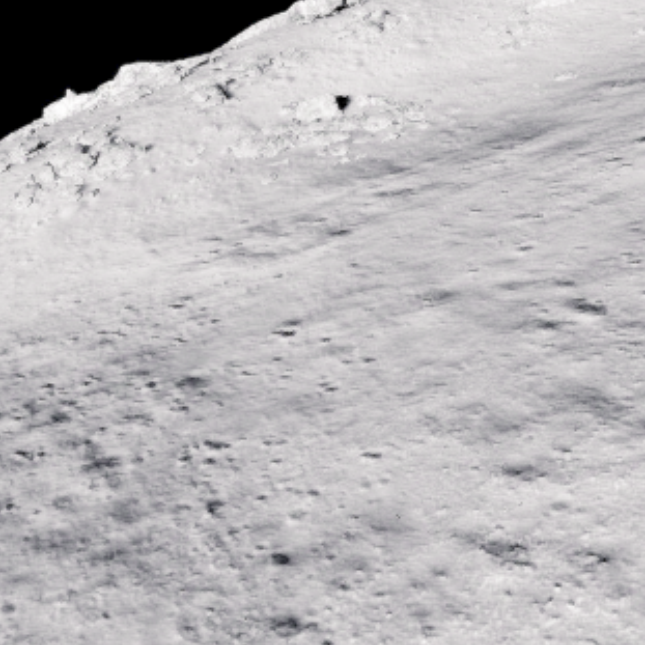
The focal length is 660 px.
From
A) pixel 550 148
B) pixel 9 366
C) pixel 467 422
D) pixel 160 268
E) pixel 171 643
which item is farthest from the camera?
pixel 160 268

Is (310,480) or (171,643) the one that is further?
(310,480)

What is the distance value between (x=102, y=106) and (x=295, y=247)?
112 ft

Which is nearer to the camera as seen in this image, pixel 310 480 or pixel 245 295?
pixel 310 480

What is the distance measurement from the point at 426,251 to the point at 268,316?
4.88m

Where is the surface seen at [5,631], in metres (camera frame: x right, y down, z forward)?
(-4.85, 4.75, 12.53)

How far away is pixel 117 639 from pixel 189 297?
13776 mm

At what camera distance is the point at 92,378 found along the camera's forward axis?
68.5ft

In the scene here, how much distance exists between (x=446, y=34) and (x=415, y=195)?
23.2 meters

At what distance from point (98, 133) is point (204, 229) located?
1690 cm

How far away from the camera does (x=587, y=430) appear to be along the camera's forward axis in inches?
432

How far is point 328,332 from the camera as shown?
683 inches

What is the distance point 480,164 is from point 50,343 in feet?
54.9

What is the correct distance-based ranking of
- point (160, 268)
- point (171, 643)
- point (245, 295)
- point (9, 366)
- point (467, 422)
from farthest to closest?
point (160, 268) > point (9, 366) > point (245, 295) > point (467, 422) > point (171, 643)

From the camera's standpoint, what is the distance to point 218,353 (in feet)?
61.5

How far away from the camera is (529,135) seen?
25.9 meters

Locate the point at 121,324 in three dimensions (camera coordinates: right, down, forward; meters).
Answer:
(-6.55, -0.15, 24.26)

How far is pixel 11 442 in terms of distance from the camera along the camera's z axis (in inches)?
749

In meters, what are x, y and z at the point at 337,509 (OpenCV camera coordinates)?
(0.35, 3.05, 11.87)

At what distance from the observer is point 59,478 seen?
53.8 ft

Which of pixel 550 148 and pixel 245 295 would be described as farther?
pixel 550 148

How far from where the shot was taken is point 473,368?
1355cm

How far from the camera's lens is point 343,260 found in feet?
70.1
